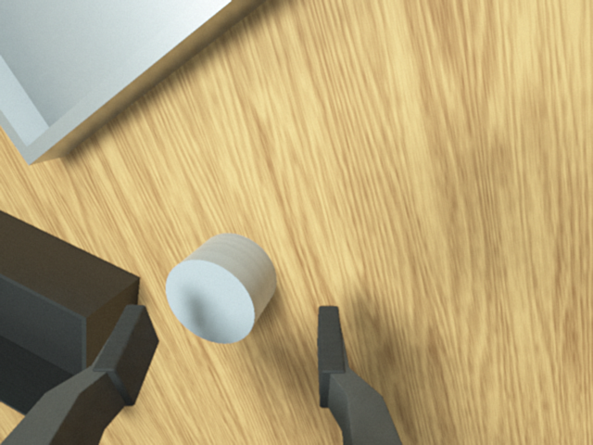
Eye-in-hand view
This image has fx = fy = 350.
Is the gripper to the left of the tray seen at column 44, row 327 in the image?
No
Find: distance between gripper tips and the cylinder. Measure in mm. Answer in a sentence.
It measures 25 mm.
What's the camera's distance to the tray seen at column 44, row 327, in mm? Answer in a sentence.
It's 273 mm away.
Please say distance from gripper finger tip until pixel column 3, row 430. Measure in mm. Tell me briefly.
426 mm away.
